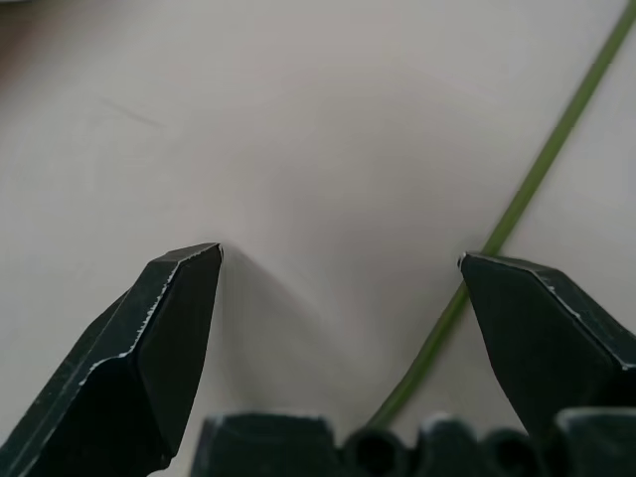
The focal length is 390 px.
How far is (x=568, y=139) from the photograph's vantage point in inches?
4.29

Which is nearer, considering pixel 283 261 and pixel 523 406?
pixel 523 406

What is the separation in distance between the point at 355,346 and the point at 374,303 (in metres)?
0.012

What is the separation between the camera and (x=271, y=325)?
10.1 centimetres

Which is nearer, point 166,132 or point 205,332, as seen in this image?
point 205,332

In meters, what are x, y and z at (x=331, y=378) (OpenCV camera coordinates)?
(0.005, 0.035, 0.097)

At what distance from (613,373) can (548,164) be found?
0.067 metres

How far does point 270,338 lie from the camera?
0.100m

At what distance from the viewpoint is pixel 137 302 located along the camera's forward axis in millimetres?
64

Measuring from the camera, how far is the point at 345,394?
96mm

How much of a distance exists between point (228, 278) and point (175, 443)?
44 millimetres

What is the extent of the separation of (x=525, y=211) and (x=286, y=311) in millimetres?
69

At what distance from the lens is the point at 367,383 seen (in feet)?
0.316

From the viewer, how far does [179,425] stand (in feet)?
0.226

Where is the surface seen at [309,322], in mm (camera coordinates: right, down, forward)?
(-1, 22, 101)

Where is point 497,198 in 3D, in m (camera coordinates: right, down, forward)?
(0.049, -0.010, 0.105)

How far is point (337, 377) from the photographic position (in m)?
0.097

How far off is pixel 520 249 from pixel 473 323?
0.023m

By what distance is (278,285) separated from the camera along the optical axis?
0.338ft

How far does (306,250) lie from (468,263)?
0.040 meters
